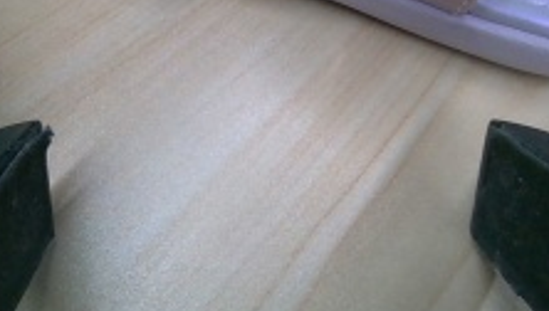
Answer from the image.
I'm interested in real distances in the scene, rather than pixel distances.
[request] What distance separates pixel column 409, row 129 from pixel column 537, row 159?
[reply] roughly 3.8 centimeters
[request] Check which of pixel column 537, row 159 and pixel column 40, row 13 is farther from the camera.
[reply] pixel column 40, row 13
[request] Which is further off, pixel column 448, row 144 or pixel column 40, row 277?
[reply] pixel column 448, row 144
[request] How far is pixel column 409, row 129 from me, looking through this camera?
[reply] roughly 11.7 centimeters
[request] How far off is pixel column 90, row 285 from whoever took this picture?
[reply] roughly 9.6 centimeters
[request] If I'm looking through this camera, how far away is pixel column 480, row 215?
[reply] roughly 9.7 centimeters
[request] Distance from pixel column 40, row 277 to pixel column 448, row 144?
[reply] roughly 8.5 centimeters
